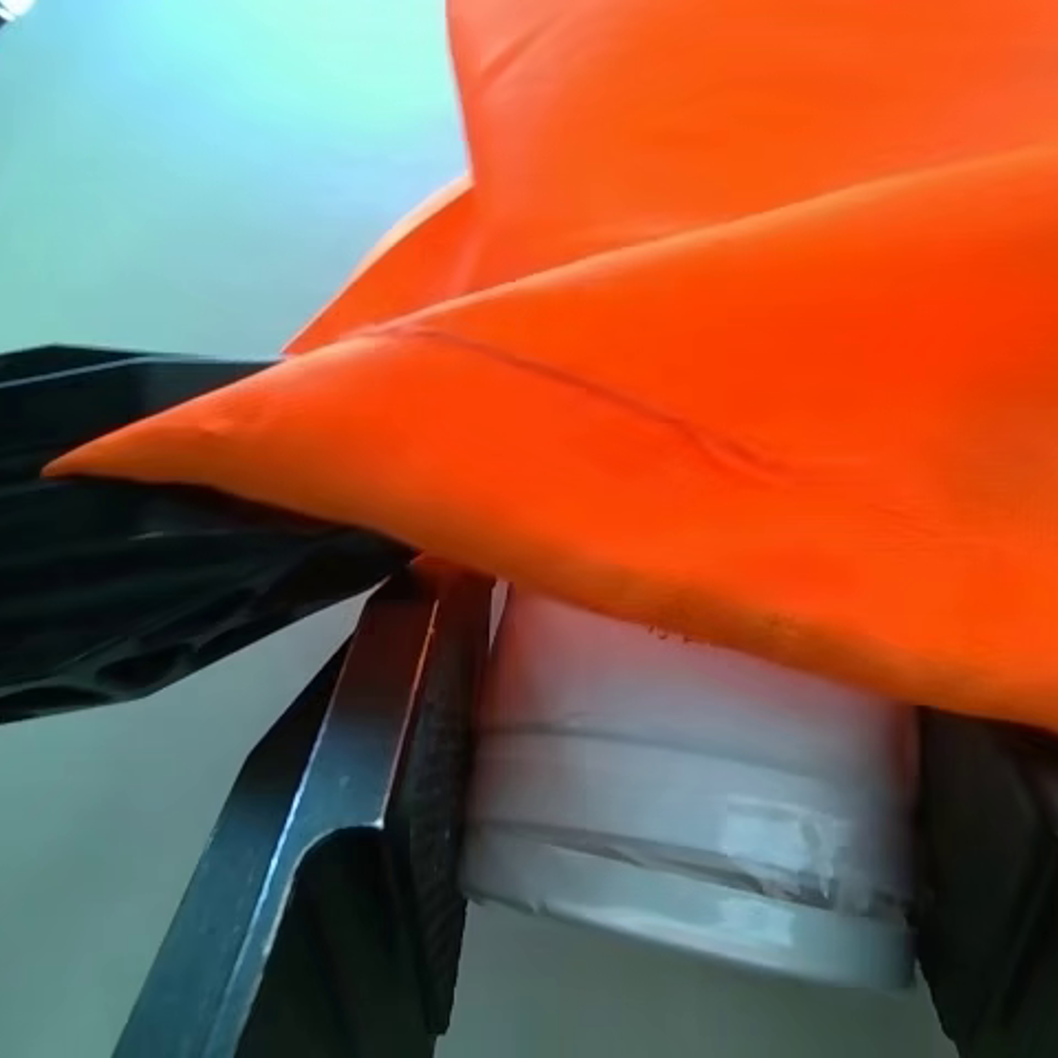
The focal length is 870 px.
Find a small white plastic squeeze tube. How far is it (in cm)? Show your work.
Location: (686, 805)
Edge pixels: (479, 741), (911, 848)
Size in pixels = √((911 − 479)² + (848 − 741)²) = 445 px
Actual size ≈ 3.7 cm
Depth = focal length × actual size ÷ size in pixels = 870 × 3.7 ÷ 445 = 7.2 cm
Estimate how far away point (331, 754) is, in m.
0.062
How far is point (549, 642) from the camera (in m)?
0.076
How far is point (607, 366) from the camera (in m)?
0.064
